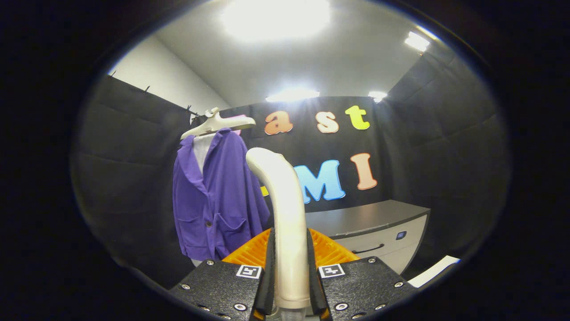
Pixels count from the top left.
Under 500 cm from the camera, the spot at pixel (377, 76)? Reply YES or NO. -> YES
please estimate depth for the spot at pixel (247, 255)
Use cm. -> ~8.2 cm
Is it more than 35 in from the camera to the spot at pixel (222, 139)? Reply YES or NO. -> NO
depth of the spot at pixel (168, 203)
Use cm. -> ~77.4 cm
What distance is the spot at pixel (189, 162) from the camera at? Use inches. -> ~18.4 in
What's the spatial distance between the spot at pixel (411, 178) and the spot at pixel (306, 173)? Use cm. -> ~73.2 cm
